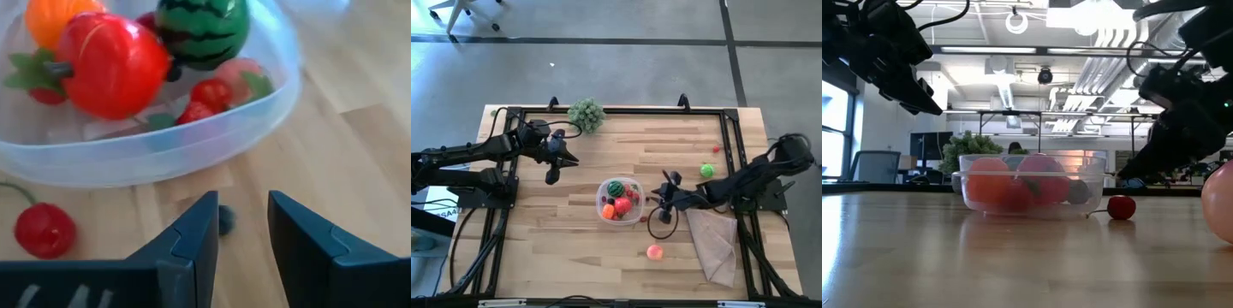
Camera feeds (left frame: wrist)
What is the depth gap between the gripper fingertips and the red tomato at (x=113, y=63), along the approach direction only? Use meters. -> 0.048 m in the pointing direction.
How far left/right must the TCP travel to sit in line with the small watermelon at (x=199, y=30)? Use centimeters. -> For the small watermelon at (x=199, y=30): 2.1 cm to the left.
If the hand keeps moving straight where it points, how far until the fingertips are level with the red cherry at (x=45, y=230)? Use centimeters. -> Looks like 0.6 cm.
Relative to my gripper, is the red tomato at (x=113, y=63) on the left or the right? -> The red tomato at (x=113, y=63)? left.
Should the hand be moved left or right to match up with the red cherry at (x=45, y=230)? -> It's left for the red cherry at (x=45, y=230).
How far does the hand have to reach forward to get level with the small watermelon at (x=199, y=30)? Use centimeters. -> Estimated 7.4 cm.
